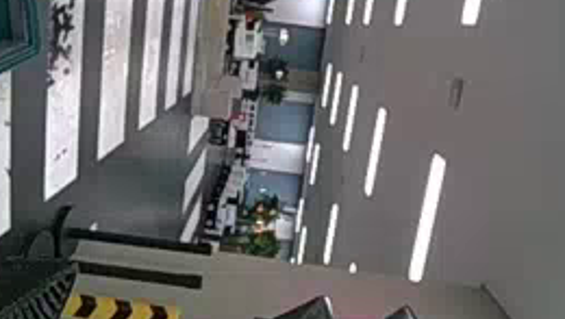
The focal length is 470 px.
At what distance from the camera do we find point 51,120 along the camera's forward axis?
7.769 feet

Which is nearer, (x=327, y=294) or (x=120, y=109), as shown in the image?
(x=327, y=294)

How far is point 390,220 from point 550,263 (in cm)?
306.3

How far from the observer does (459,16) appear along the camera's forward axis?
4255mm

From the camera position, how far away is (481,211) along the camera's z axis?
11.336 feet

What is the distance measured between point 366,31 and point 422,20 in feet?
10.56

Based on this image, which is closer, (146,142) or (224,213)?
(146,142)

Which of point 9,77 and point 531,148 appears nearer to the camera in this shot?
point 9,77

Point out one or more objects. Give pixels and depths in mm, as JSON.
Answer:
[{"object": "crate", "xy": [27, 27], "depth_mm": 400}]

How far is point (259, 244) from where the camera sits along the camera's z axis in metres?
10.57

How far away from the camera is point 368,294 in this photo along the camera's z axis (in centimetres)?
300.8

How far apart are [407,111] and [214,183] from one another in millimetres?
6522

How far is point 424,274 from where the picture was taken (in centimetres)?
434.2

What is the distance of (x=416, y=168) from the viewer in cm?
497.0

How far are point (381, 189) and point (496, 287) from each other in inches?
122.74

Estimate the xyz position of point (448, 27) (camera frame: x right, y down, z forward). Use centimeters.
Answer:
(158.4, -127.3, 450.4)

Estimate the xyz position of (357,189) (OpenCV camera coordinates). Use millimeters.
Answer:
(1170, 466, 7591)

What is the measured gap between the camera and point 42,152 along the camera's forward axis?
2.35 metres
